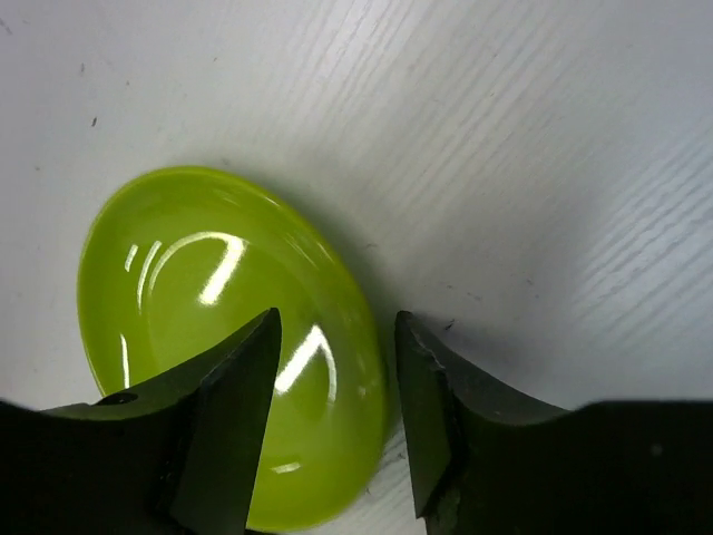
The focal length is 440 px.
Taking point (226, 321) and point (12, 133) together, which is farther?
point (12, 133)

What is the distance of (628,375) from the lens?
0.416 feet

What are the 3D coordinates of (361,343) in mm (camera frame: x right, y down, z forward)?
(2, 23, 146)

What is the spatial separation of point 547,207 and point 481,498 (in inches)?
3.51

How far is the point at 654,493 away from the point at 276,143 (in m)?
0.15

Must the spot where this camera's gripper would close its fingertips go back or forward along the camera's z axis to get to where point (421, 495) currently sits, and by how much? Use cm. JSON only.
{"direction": "back", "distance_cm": 5.0}

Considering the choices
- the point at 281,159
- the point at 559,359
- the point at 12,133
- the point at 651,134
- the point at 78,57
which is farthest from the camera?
the point at 12,133

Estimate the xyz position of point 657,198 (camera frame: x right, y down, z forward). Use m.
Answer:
(0.079, -0.020, 0.113)

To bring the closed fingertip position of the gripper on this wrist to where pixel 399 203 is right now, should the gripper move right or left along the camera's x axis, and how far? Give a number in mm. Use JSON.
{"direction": "right", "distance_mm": 20}

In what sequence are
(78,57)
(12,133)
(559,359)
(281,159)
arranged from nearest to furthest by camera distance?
1. (559,359)
2. (281,159)
3. (78,57)
4. (12,133)

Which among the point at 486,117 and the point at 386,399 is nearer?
the point at 486,117

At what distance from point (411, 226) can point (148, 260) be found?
11.0cm

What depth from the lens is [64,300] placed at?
225 mm

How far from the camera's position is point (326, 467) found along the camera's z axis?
16.8 centimetres

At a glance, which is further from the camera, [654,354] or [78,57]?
[78,57]

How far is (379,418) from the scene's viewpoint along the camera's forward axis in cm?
15.0

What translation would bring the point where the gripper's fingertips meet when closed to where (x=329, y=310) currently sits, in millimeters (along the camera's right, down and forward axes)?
(-3, -4, 0)

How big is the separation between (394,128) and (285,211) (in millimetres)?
43

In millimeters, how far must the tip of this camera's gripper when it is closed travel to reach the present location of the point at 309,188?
47

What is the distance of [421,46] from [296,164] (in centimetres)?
5.5

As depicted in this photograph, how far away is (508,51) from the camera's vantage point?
0.387ft

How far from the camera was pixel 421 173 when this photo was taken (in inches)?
5.32

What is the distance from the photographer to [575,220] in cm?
12.2

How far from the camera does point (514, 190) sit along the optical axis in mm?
126

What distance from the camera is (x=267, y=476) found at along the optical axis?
0.593ft

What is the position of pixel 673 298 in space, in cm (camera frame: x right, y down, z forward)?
(8.6, 0.6, 11.7)
